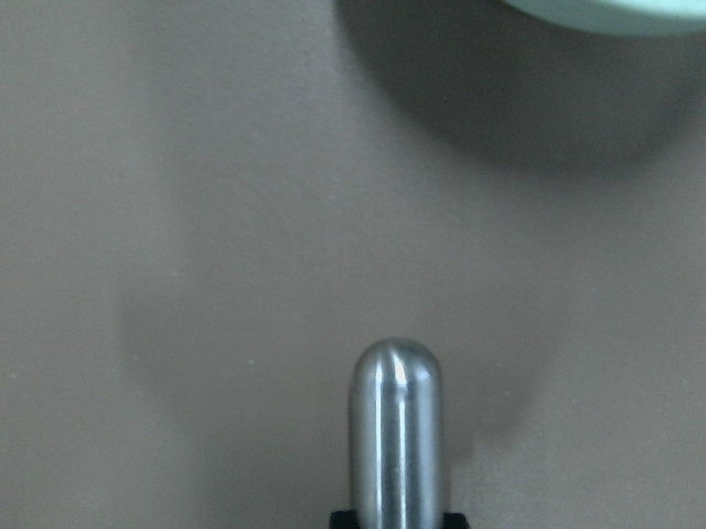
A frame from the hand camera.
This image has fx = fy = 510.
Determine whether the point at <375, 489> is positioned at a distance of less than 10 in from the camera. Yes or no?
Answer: Yes
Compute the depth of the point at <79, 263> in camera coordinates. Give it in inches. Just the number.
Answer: 6.2
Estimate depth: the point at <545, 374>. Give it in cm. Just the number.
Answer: 15.7
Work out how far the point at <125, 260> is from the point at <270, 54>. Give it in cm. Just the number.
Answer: 7.6
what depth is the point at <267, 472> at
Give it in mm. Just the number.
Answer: 162
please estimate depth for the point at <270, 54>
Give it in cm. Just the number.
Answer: 15.1
